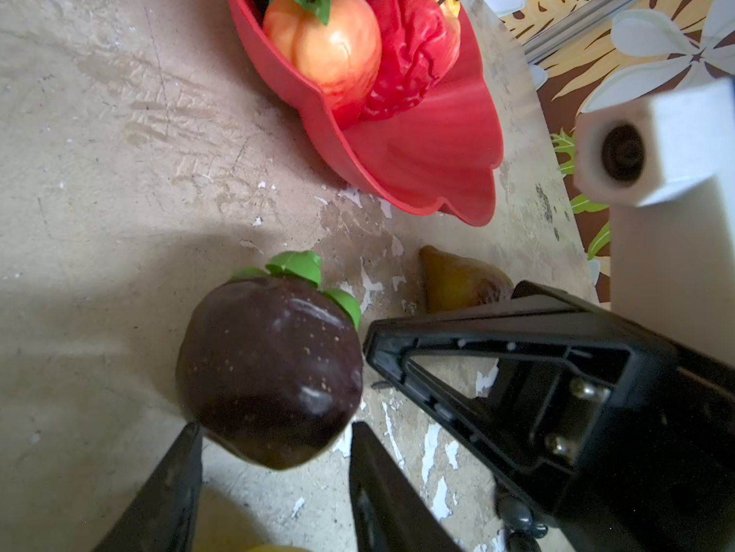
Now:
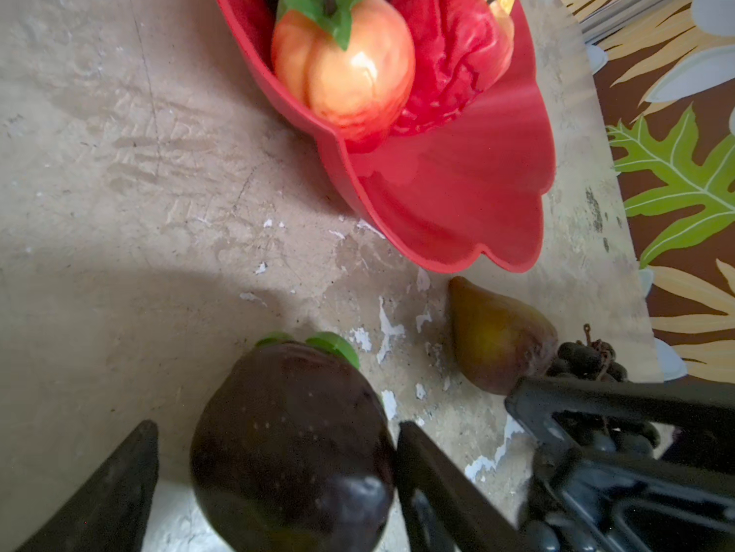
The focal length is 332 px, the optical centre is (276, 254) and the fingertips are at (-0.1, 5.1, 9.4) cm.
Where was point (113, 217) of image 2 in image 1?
[131, 166]
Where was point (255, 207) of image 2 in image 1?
[250, 170]
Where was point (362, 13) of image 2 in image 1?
out of view
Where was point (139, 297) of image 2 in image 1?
[155, 235]
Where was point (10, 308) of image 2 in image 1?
[47, 232]
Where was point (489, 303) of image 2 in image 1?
[455, 262]
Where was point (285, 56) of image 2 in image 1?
[275, 36]
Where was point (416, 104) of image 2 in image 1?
[383, 87]
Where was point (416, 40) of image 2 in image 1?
[381, 30]
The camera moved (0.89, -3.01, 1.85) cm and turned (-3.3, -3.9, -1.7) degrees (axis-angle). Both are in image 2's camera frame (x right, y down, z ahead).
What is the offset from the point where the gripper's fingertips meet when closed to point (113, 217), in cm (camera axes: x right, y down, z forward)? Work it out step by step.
In image 1: (131, 166)
Lens distortion: small
Without the rotation = (131, 166) rotated by (3.3, 3.9, 1.7) degrees = (158, 144)
Parallax in y = 144 - 217 = -73 px
Pixels from centre = 144 - 254 = -110 px
Depth = (focal length * move down - pixels from centre * move ahead) / parallax = (332 * (-3.01) - (-110) * 1.85) / (-73) = (-999.32 - (-203.5)) / (-73) = -795.82 / (-73) = 10.9 cm
Right of the camera = (x - centre x) * depth / focal length = (113 - 276) * 10.9 / 332 = -5.4 cm
Down from the camera = (y - centre y) * depth / focal length = (217 - 254) * 10.9 / 332 = -1.2 cm
Offset = (right, down, depth) - fingertips = (-5.4, -1.2, 10.9) - (-0.1, 5.1, 9.4) = (-5.3, -6.3, 1.5) cm
Would closing now pinch that exact spot? no
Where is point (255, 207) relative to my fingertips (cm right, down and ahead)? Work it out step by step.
In image 1: (250, 170)
Lens distortion: small
Without the rotation = (250, 170) rotated by (3.3, 3.9, 1.7) degrees = (275, 149)
Parallax in y = 149 - 207 = -58 px
Pixels from centre = 149 - 254 = -105 px
Depth = (focal length * move down - pixels from centre * move ahead) / parallax = (332 * (-3.01) - (-105) * 1.85) / (-58) = (-999.32 - (-194.25)) / (-58) = -805.07 / (-58) = 13.9 cm
Right of the camera = (x - centre x) * depth / focal length = (255 - 276) * 13.9 / 332 = -0.9 cm
Down from the camera = (y - centre y) * depth / focal length = (207 - 254) * 13.9 / 332 = -2.0 cm
Offset = (right, down, depth) - fingertips = (-0.9, -2.0, 13.9) - (-0.1, 5.1, 9.4) = (-0.8, -7.1, 4.5) cm
Would closing now pinch that exact spot? no
